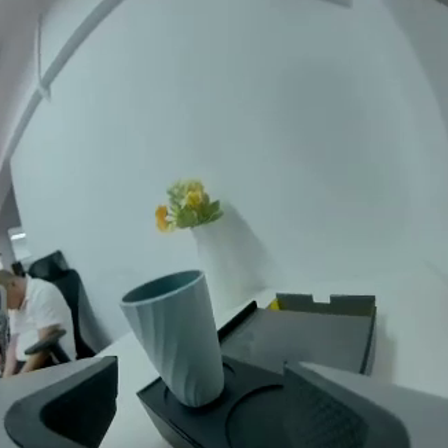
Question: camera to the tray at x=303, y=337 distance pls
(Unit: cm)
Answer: Looks like 24.5 cm.

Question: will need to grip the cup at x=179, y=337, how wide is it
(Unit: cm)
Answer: Close to 6.2 cm.

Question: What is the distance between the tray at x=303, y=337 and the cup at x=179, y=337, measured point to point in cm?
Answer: Straight line: 18.2 cm.

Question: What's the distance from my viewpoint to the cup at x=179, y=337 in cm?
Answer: 15.5 cm from the camera.

